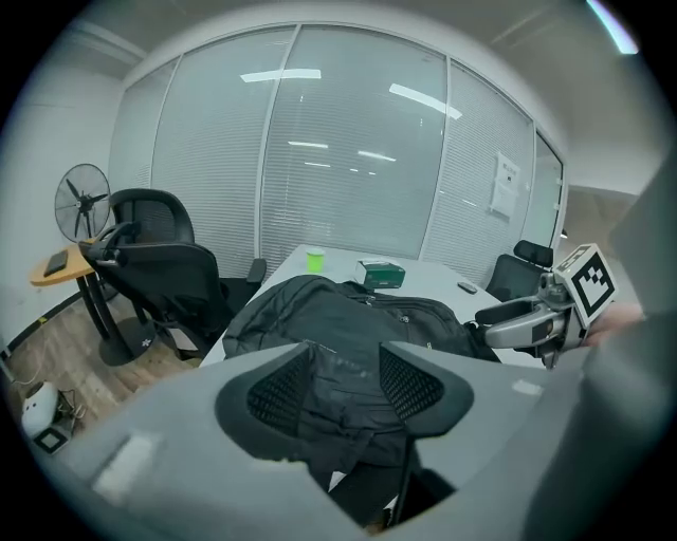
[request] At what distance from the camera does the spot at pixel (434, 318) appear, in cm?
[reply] 29.7 centimeters or so.
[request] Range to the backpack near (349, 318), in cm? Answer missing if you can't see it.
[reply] About 29.4 centimeters from the camera.
